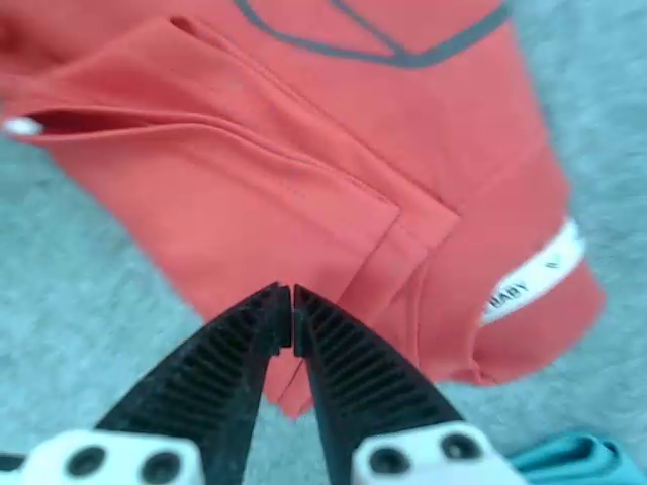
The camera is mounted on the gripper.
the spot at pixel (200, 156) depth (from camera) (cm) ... 14.9
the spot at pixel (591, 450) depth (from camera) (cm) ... 19.6
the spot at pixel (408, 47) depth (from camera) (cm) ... 13.4
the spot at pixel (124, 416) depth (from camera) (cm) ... 8.3
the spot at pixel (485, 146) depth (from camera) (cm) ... 14.2
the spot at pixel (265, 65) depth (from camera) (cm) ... 13.7
